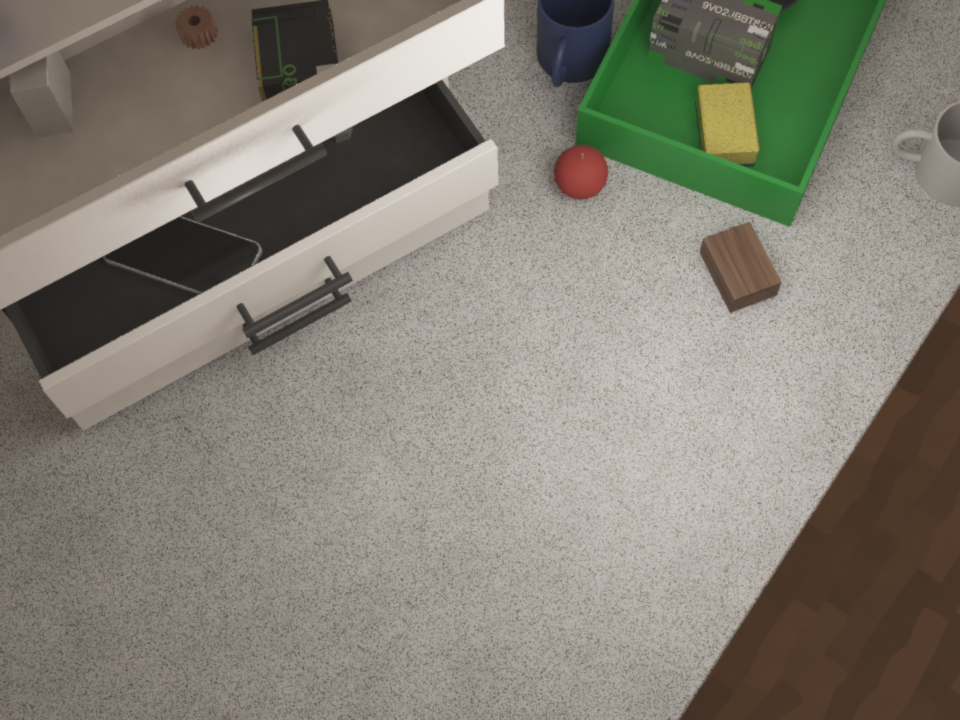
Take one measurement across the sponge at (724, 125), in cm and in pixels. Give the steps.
Actual size ≈ 6.5 cm
Opposite edges: (698, 129), (755, 122)
Size in pixels = √((755 − 698)² + (129 − 122)²) = 57 px
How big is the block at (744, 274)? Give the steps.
Actual size ≈ 8.7 cm
Opposite edges: (722, 231), (758, 302)
Size in pixels = √((758 − 722)² + (302 − 231)²) = 80 px
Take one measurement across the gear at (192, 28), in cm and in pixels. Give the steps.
Actual size ≈ 3.3 cm
Opposite edges: (178, 33), (214, 21)
Size in pixels = √((214 − 178)² + (33 − 21)²) = 38 px
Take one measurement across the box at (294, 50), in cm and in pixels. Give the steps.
Actual size ≈ 6.8 cm
Opposite edges: (255, 55), (335, 45)
Size in pixels = √((335 − 255)² + (55 − 45)²) = 81 px
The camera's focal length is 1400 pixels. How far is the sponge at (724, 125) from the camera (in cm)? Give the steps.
Distance from the camera = focal length × actual size / size in pixels = 1400 × 6.5 / 57 = 159.6 cm
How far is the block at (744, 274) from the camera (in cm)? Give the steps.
Distance from the camera = focal length × actual size / size in pixels = 1400 × 8.7 / 80 = 152.2 cm
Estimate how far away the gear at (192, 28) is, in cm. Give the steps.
Distance from the camera = focal length × actual size / size in pixels = 1400 × 3.3 / 38 = 121.6 cm
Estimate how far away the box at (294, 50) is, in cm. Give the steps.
Distance from the camera = focal length × actual size / size in pixels = 1400 × 6.8 / 81 = 117.5 cm
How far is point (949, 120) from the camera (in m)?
1.55
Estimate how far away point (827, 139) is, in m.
1.59
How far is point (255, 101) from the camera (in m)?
1.21
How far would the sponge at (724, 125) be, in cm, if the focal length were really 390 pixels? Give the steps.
Distance from the camera = focal length × actual size / size in pixels = 390 × 6.5 / 57 = 44.5 cm
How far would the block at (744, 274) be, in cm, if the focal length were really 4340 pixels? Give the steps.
Distance from the camera = focal length × actual size / size in pixels = 4340 × 8.7 / 80 = 472.0 cm
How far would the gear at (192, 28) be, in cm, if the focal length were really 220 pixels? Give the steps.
Distance from the camera = focal length × actual size / size in pixels = 220 × 3.3 / 38 = 19.1 cm
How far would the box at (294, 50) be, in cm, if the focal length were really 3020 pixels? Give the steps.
Distance from the camera = focal length × actual size / size in pixels = 3020 × 6.8 / 81 = 253.5 cm
